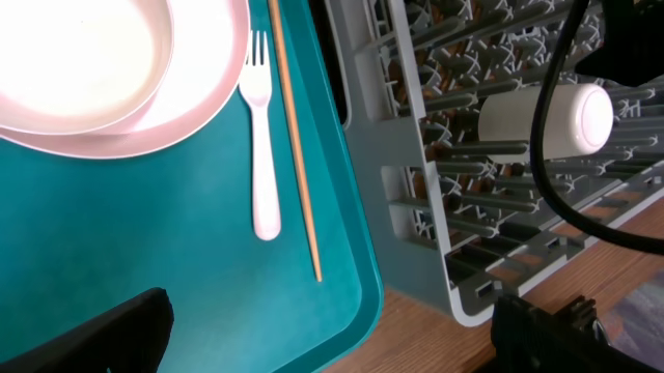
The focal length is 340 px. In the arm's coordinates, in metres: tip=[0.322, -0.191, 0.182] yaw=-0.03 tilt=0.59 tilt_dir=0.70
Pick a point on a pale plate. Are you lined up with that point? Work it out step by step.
Pale plate: at (199, 84)
Where the gripper would land: (225, 213)
Gap right in the picture ≈ -0.018 m
Gap up in the picture ≈ 0.095 m
Picture right, in the arm's axes = (cos(yaw), sin(yaw)) = (cos(-0.03), sin(-0.03)) = (1.000, -0.030)
Picture up, in the arm's axes = (-sin(yaw), cos(yaw)) = (0.030, 1.000)
Move = gap right · picture right + gap up · picture up = -0.018 · (1.000, -0.030) + 0.095 · (0.030, 1.000) = (-0.015, 0.096) m
New position = tip + move = (0.322, -0.191) + (-0.015, 0.096) = (0.307, -0.095) m
Length of the move = √((-0.015)² + 0.096²) = 0.097 m
Lined up (within 0.02 m)? 0.097 ≥ 0.02, so no
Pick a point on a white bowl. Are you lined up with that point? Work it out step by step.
White bowl: at (86, 48)
Where the gripper would land: (225, 213)
Gap right in the picture ≈ -0.085 m
Gap up in the picture ≈ 0.110 m
Picture right, in the arm's axes = (cos(yaw), sin(yaw)) = (cos(-0.03), sin(-0.03)) = (1.000, -0.030)
Picture up, in the arm's axes = (-sin(yaw), cos(yaw)) = (0.030, 1.000)
Move = gap right · picture right + gap up · picture up = -0.085 · (1.000, -0.030) + 0.110 · (0.030, 1.000) = (-0.082, 0.113) m
New position = tip + move = (0.322, -0.191) + (-0.082, 0.113) = (0.240, -0.078) m
Length of the move = √((-0.082)² + 0.113²) = 0.140 m
Lined up (within 0.02 m)? 0.140 ≥ 0.02, so no
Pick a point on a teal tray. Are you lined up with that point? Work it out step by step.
Teal tray: at (122, 227)
Where the gripper would land: (225, 213)
Gap right in the picture ≈ -0.069 m
Gap up in the picture ≈ -0.007 m
Picture right, in the arm's axes = (cos(yaw), sin(yaw)) = (cos(-0.03), sin(-0.03)) = (1.000, -0.030)
Picture up, in the arm's axes = (-sin(yaw), cos(yaw)) = (0.030, 1.000)
Move = gap right · picture right + gap up · picture up = -0.069 · (1.000, -0.030) + (-0.007) · (0.030, 1.000) = (-0.069, -0.005) m
New position = tip + move = (0.322, -0.191) + (-0.069, -0.005) = (0.253, -0.196) m
Length of the move = √((-0.069)² + (-0.005)²) = 0.069 m
Lined up (within 0.02 m)? 0.069 ≥ 0.02, so no
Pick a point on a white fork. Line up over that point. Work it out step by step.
White fork: at (254, 76)
Where the gripper would land: (225, 213)
Gap right in the picture ≈ 0.022 m
Gap up in the picture ≈ 0.105 m
Picture right, in the arm's axes = (cos(yaw), sin(yaw)) = (cos(-0.03), sin(-0.03)) = (1.000, -0.030)
Picture up, in the arm's axes = (-sin(yaw), cos(yaw)) = (0.030, 1.000)
Move = gap right · picture right + gap up · picture up = 0.022 · (1.000, -0.030) + 0.105 · (0.030, 1.000) = (0.025, 0.104) m
New position = tip + move = (0.322, -0.191) + (0.025, 0.104) = (0.347, -0.087) m
Length of the move = √(0.025² + 0.104²) = 0.107 m
Lined up before moving (within 0.02 m)? 0.107 ≥ 0.02, so no
